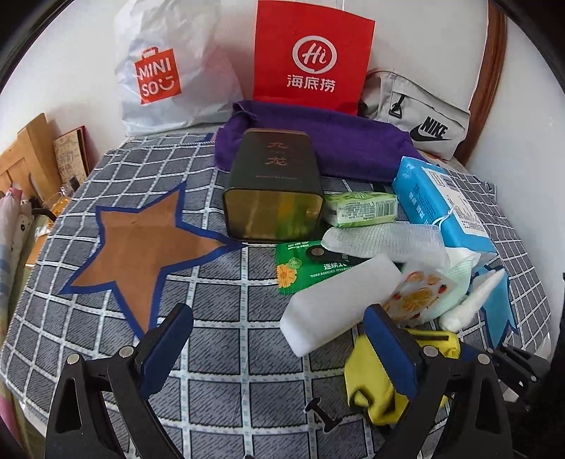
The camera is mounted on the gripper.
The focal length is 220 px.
Prompt: how far between the checked bedspread near (219, 293) and the green tissue pack near (360, 208)
Tell me briefly.
Response: 14.1 centimetres

Prompt: Is the grey waist bag near (420, 117) less than 80 centimetres from the camera?
Response: yes

Prompt: What is the depth value of the checked bedspread near (219, 293)? Tell me briefly.
Response: The depth is 16.4 centimetres.

Prompt: The purple towel near (335, 141) is less than 20 centimetres from camera, true?
Response: no

Prompt: Where along the depth axis is the pouch near (367, 385), counting from the camera? Tell me briefly.
Response: Roughly 10.7 centimetres from the viewpoint.

Prompt: Does the green tissue pack near (360, 208) or the dark tin near (274, 187) sit farther from the camera? Tell me briefly.
Response: That's the green tissue pack.

